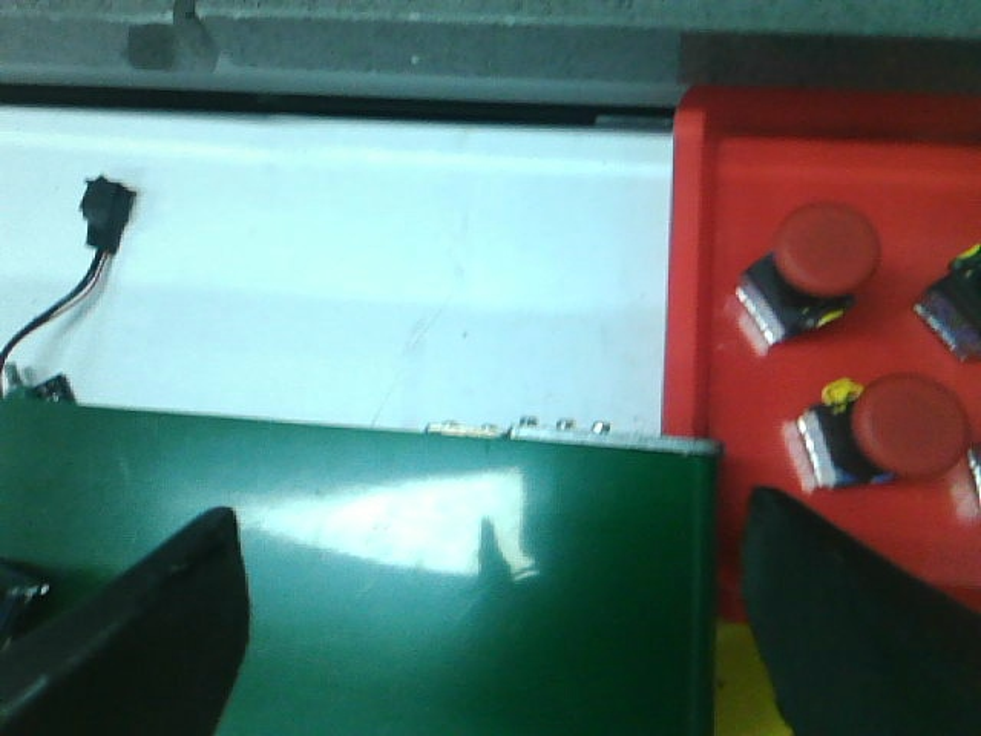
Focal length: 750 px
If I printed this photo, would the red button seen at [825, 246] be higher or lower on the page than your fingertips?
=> higher
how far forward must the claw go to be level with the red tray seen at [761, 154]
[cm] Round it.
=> 29 centimetres
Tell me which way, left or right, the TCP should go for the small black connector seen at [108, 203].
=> left
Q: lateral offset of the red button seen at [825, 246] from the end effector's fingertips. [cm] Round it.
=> 13 centimetres right
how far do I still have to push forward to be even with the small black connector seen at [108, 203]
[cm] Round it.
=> 31 centimetres
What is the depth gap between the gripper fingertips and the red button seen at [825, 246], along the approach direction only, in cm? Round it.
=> 18 centimetres
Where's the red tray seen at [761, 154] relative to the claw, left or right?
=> right
